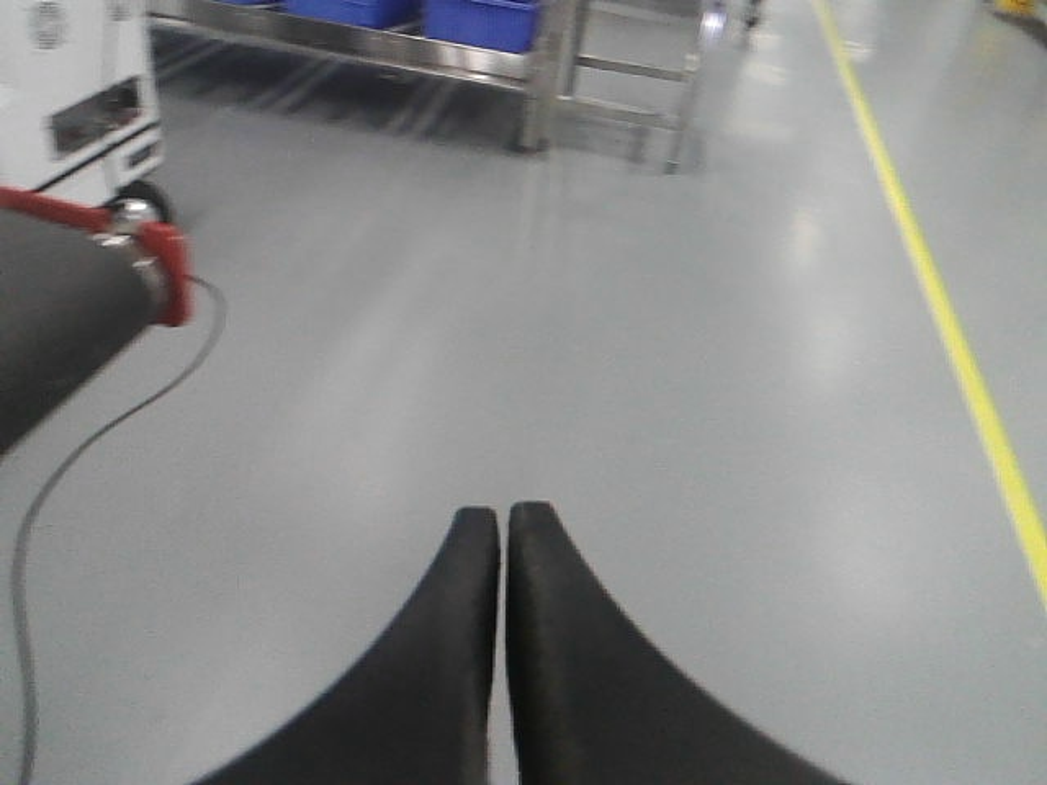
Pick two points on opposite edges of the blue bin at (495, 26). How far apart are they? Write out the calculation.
Real span ≈ 36.5 cm
Opposite edges: (424, 26), (535, 26)
Span in pixels = 535 − 424 = 111 px
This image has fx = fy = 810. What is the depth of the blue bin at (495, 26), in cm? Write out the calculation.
Depth = focal length × real span ÷ span in pixels = 810 × 36.5 ÷ 111 = 266.4 cm
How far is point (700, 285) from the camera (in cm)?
226.9
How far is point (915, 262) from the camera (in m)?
2.509
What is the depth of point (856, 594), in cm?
142.3
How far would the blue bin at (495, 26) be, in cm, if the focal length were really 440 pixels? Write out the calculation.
Depth = focal length × real span ÷ span in pixels = 440 × 36.5 ÷ 111 = 144.7 cm
